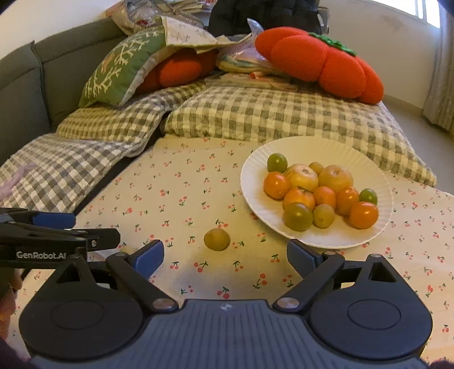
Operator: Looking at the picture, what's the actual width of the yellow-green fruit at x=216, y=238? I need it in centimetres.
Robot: 2.8 cm
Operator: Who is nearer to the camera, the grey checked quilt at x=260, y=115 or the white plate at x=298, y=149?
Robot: Closer: the white plate
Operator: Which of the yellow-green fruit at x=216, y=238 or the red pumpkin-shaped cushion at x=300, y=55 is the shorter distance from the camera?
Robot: The yellow-green fruit is closer to the camera.
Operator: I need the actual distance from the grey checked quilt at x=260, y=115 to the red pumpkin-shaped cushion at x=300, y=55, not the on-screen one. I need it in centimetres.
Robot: Close to 18.0 cm.
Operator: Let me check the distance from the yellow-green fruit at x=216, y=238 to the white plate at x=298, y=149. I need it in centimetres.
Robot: About 19.8 cm.
